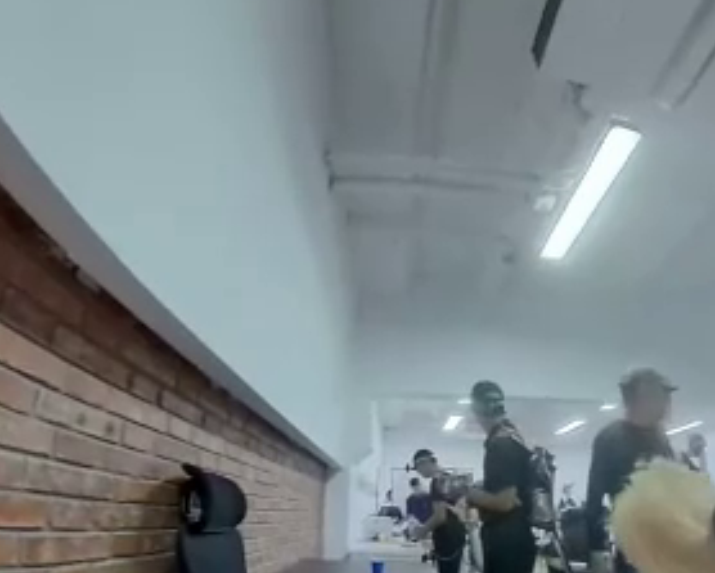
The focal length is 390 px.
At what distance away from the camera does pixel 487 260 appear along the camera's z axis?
336.5 centimetres

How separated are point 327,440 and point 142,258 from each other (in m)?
2.00

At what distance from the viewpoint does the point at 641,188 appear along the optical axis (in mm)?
2463

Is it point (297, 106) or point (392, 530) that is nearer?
point (297, 106)

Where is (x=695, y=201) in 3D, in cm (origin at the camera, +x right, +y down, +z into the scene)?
(250.4, -85.8, 239.9)

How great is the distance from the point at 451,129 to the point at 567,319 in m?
2.15

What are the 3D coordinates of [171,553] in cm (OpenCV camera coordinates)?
(-52.7, 64.1, 84.2)

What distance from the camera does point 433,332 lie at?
11.695 ft

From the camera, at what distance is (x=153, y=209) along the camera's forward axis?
742mm

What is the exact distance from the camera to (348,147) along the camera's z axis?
2559mm

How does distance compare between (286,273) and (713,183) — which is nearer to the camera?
(286,273)

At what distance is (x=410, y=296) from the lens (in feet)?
12.46

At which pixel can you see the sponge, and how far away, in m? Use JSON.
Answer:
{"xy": [698, 548], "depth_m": 0.092}

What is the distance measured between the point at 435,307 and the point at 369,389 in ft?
3.34

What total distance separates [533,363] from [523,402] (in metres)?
0.38

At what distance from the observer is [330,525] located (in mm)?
2775

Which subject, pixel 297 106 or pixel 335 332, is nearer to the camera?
pixel 297 106

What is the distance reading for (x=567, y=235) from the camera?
2474mm
